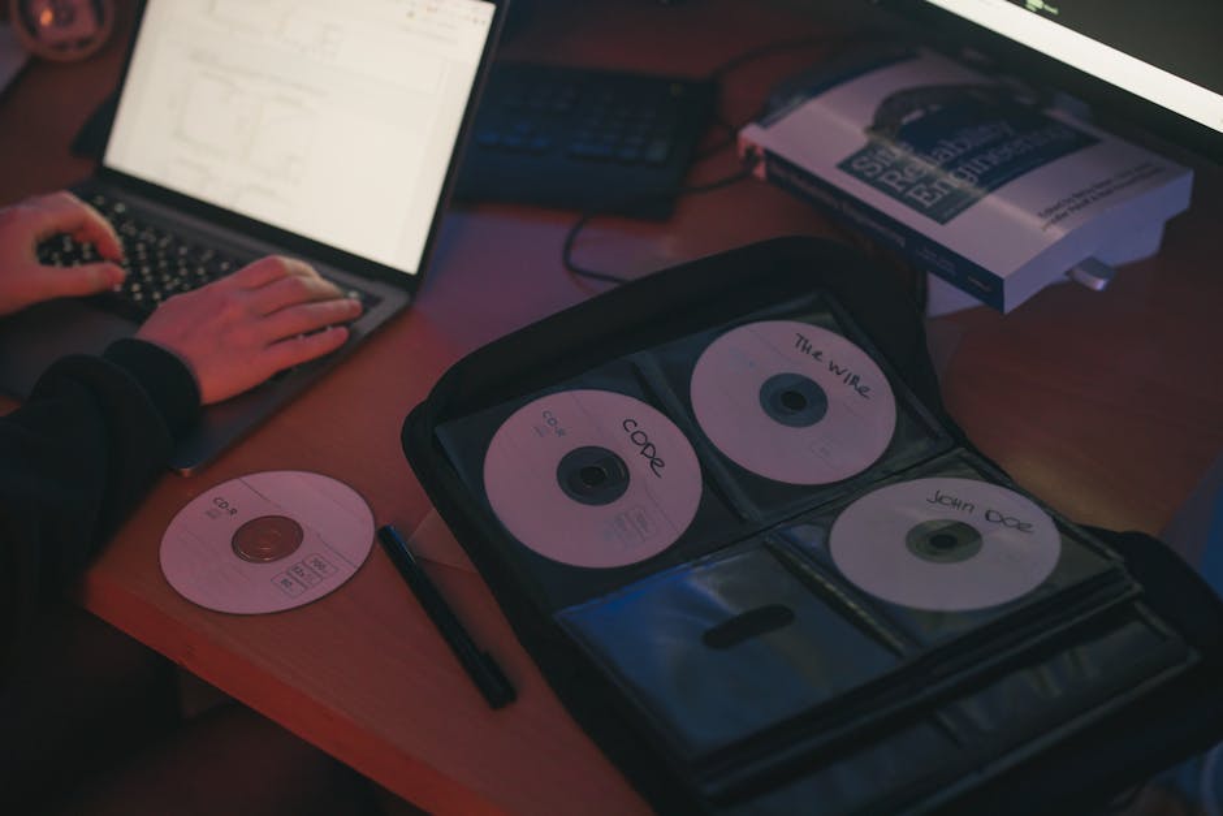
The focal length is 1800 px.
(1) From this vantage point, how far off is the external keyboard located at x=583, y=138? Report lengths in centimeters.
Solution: Approx. 125 centimeters
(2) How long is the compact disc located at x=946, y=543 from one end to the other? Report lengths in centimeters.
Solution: Approx. 12 centimeters
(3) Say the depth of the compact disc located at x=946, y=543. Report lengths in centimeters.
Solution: Approx. 93 centimeters
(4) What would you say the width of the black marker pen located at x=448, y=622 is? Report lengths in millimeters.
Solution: Approx. 12 millimeters
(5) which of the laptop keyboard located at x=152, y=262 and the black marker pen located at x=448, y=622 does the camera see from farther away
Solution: The laptop keyboard
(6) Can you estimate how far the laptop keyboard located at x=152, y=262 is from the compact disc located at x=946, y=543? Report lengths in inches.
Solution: Approx. 22 inches
